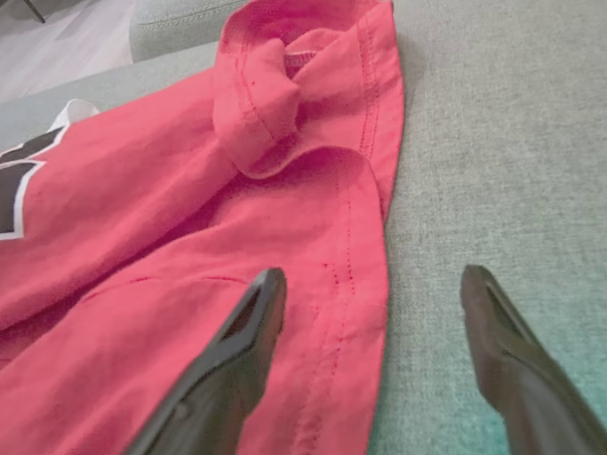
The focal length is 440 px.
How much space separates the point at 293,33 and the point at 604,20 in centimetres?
15.1

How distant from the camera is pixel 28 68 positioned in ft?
5.381

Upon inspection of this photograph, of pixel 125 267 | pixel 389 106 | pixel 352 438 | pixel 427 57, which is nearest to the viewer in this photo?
pixel 352 438

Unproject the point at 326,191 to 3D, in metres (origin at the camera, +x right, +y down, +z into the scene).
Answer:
(0.008, -0.013, 0.157)

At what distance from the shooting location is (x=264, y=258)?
148mm

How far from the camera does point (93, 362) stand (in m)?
0.127

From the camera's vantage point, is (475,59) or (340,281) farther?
(475,59)

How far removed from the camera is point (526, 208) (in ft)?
0.436

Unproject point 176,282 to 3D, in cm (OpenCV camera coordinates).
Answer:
(-3.8, 1.7, 13.9)

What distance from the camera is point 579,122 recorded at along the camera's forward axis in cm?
14.7

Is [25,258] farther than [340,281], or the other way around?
[25,258]

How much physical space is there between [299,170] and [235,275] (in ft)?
0.154

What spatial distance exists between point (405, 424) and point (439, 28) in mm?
197

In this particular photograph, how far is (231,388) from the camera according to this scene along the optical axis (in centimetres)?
7.9

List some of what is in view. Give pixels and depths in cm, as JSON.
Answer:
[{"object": "red hem", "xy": [347, 313], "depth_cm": 12.5}]

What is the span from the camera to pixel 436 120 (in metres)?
0.174

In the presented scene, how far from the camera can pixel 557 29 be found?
7.38 inches

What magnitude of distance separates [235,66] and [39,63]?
1.752 meters
